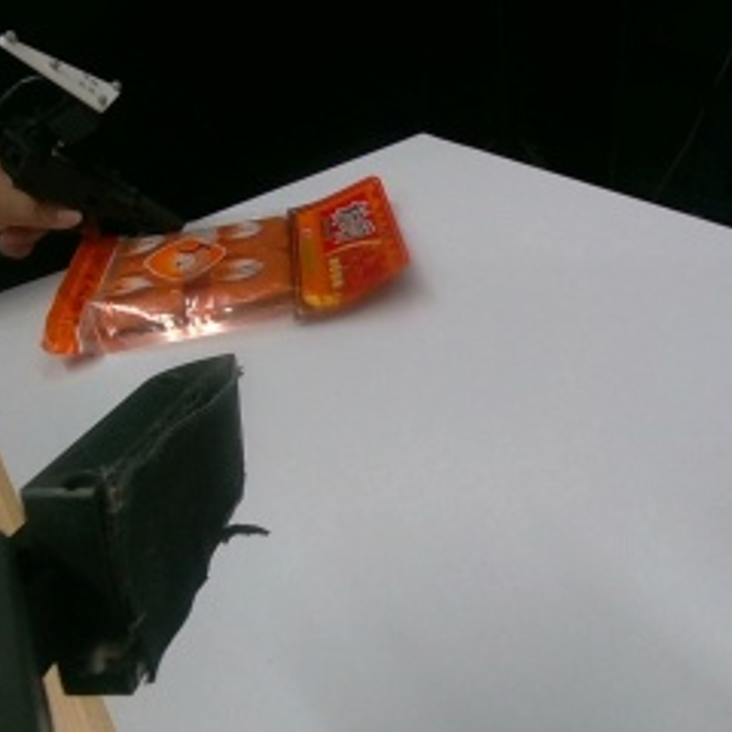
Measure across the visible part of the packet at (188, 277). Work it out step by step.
Actual size ≈ 25.9 cm
Opposite edges: (51, 305), (401, 236)
Apparent size = √((401 - 51)² + (305 - 236)²) = 357 px
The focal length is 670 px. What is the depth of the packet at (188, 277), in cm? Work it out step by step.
Depth = focal length × actual size / apparent size = 670 × 25.9 / 357 = 48.6 cm
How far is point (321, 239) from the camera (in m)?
0.542
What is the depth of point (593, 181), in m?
1.631
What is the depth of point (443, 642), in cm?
26.7
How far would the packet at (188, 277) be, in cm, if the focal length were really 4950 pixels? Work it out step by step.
Depth = focal length × actual size / apparent size = 4950 × 25.9 / 357 = 359.1 cm
